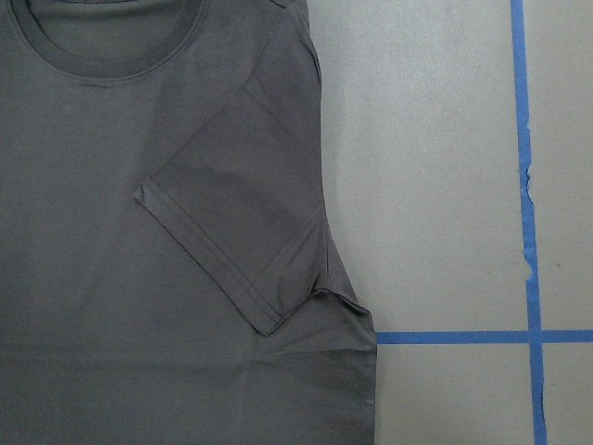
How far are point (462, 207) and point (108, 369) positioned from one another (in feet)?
1.100

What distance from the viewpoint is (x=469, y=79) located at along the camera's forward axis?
364 millimetres

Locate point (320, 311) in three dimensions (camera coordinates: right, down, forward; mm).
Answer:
(19, 77, 362)

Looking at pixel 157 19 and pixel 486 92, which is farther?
pixel 157 19

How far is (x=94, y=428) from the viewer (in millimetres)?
373

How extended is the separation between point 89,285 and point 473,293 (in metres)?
0.332

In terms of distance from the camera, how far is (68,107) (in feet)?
1.304

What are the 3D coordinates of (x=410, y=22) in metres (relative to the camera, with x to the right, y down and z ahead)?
(0.098, -0.173, 0.373)

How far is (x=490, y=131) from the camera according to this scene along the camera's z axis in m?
0.360

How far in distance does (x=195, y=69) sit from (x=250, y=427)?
31.6 centimetres

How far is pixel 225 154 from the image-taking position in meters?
0.379

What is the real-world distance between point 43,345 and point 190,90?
0.866 feet

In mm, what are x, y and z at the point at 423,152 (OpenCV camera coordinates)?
(107, -58, 364)

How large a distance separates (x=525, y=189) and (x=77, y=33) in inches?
16.76

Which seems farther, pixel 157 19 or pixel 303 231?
pixel 157 19

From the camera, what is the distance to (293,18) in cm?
38.1

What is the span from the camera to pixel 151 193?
38.3cm

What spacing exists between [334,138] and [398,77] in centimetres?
7.7

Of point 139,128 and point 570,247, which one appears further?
point 139,128

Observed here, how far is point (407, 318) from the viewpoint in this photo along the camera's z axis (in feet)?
1.170

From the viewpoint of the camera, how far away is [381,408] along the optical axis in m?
0.353
